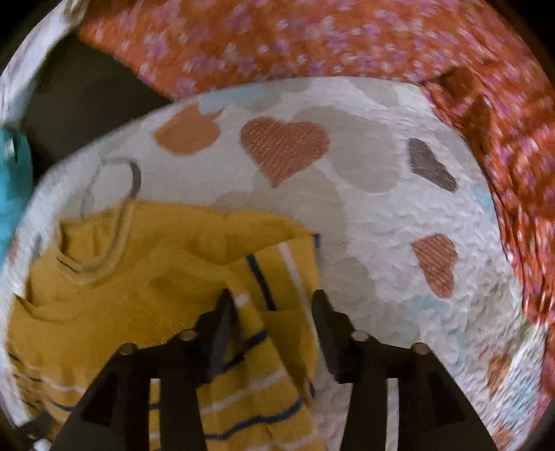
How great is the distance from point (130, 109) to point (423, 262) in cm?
44.3

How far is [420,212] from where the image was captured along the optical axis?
0.169 m

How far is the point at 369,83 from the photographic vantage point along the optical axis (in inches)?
9.54

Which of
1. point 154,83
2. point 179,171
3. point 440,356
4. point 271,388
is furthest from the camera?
point 154,83

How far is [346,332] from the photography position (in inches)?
3.15

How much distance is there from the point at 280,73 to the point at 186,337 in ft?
1.111

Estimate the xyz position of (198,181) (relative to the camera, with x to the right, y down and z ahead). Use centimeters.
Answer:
(-7.1, -5.3, 18.6)

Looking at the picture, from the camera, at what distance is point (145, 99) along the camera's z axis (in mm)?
240

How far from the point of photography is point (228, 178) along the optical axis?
0.607ft

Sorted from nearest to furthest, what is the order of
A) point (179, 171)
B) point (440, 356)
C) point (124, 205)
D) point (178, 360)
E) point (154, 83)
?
point (178, 360) → point (440, 356) → point (124, 205) → point (179, 171) → point (154, 83)

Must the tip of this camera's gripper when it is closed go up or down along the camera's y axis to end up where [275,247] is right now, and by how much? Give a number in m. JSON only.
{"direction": "up", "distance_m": 0.030}

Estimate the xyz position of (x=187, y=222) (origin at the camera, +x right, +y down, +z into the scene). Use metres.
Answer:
(-0.064, -0.011, 0.149)

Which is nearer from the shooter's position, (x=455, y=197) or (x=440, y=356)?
(x=440, y=356)

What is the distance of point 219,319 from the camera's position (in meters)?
0.087

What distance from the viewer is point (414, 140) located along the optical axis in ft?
0.670

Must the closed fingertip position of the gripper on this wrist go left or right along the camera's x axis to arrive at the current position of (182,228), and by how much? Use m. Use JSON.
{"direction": "left", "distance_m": 0.068}

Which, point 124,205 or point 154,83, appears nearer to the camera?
point 124,205

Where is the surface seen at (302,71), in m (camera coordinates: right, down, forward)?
(0.042, -0.251, 0.248)

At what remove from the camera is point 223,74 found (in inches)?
9.42

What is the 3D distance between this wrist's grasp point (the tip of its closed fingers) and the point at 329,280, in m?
0.045

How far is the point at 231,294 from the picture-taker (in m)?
0.110

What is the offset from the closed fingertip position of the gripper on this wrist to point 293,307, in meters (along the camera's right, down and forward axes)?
(0.010, 0.006, -0.002)

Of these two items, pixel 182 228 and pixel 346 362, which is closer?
pixel 346 362

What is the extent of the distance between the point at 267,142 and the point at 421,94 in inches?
11.90

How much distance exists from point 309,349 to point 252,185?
137mm

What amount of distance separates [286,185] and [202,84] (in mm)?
233

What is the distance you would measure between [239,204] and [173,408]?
6.05 inches
